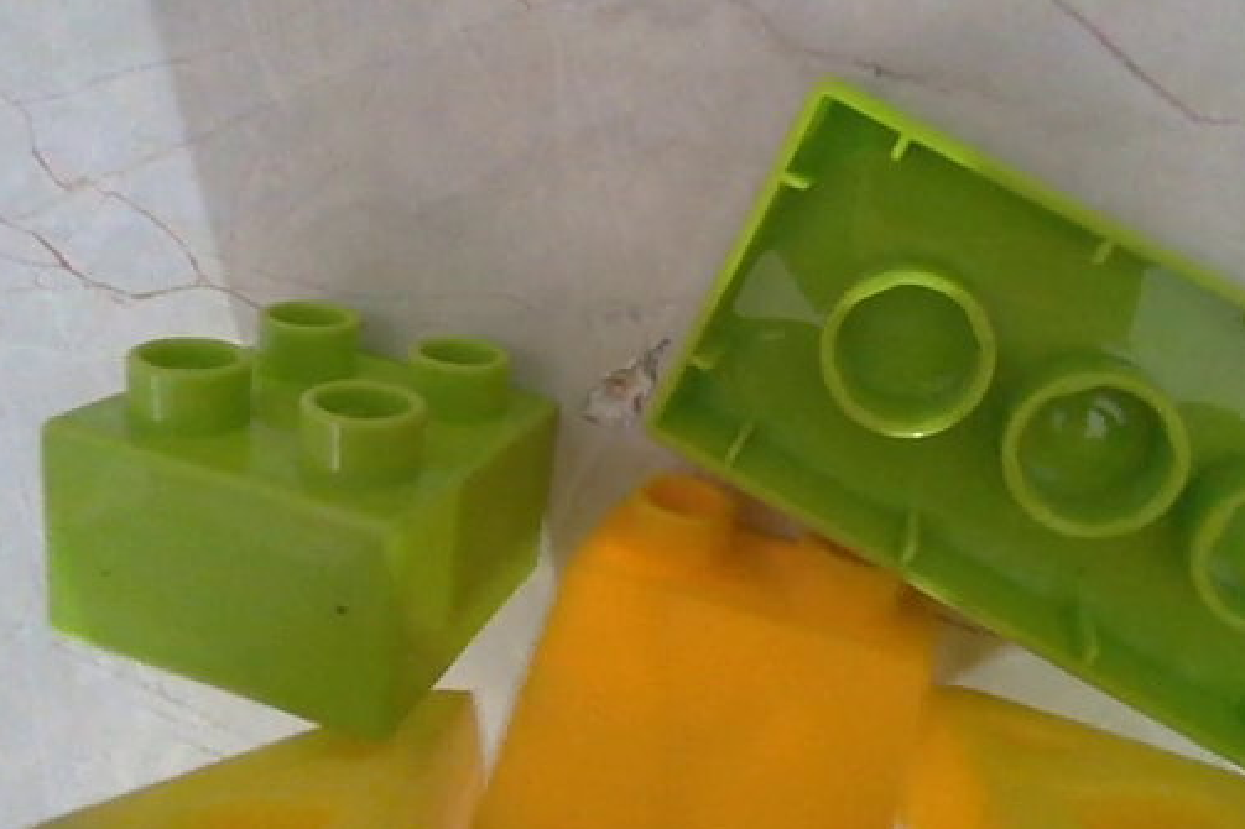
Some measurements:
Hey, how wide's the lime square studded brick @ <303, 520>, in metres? 0.044 m, roughly.
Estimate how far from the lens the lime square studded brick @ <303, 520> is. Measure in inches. Looks like 2.8 in.
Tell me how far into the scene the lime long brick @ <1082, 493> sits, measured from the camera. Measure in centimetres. Looks like 7.5 cm.
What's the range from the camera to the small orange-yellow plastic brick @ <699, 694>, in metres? 0.080 m or so.
